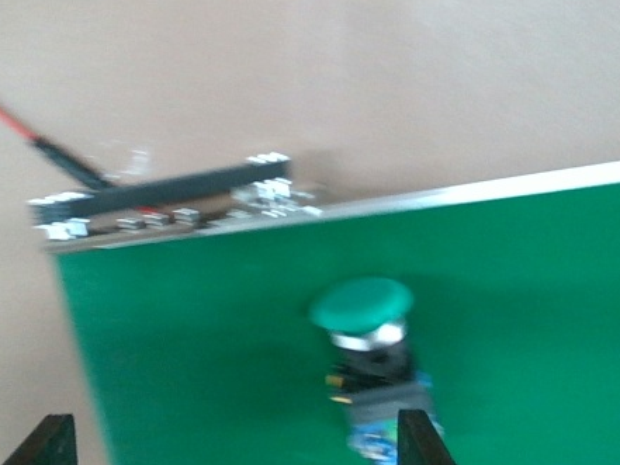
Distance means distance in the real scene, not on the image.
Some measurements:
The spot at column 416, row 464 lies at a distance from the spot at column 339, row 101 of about 8.1 inches.
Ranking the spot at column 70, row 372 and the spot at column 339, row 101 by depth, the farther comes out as the spot at column 70, row 372.
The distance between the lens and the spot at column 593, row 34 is 10.9 inches.
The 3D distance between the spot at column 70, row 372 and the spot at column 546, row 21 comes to 13.6 inches.
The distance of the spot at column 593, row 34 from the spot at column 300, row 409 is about 9.2 inches.
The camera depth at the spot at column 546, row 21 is 10.9 inches.
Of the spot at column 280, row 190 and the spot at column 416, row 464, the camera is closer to the spot at column 416, row 464.
